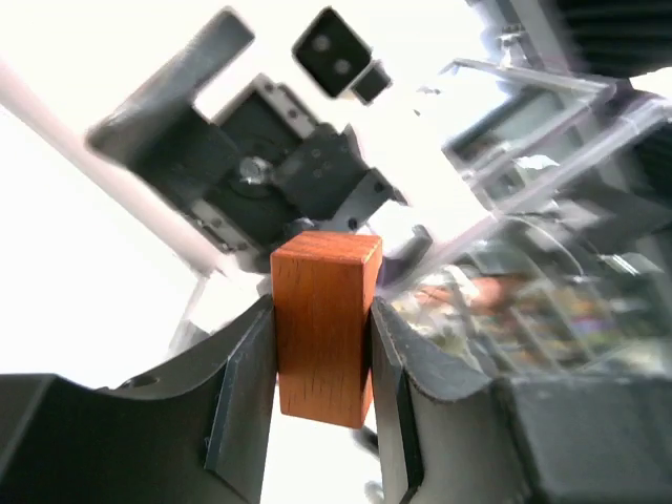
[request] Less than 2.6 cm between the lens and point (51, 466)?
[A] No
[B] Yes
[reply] [A] No
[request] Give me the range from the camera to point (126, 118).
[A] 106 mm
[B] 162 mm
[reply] [B] 162 mm
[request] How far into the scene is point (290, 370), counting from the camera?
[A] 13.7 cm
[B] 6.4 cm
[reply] [A] 13.7 cm
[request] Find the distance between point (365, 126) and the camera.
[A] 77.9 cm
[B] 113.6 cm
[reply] [A] 77.9 cm
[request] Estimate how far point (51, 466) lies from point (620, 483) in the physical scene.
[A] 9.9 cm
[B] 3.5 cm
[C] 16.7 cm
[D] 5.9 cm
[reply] [D] 5.9 cm
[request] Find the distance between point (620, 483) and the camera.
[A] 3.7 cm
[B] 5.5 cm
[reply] [A] 3.7 cm
